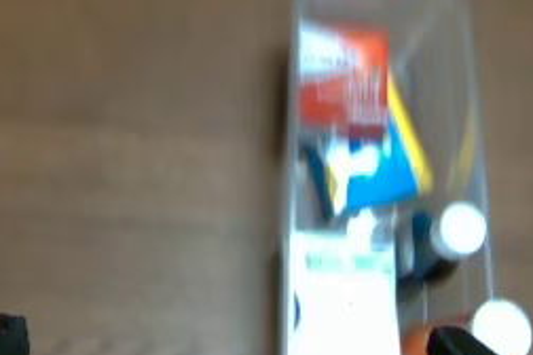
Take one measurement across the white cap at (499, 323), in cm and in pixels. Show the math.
Real span ≈ 3.4 cm
Endpoints: (482, 306), (528, 352)
Span in the image = √((528 - 482)² + (352 - 306)²) = 65 px
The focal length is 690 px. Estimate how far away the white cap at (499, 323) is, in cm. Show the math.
Distance from the camera = focal length · real span / span in the image = 690 · 3.4 / 65 = 36.1 cm
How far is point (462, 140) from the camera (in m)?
0.546
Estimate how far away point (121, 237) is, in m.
0.518
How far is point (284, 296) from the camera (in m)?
0.474
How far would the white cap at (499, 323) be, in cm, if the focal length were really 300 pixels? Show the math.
Distance from the camera = focal length · real span / span in the image = 300 · 3.4 / 65 = 15.7 cm
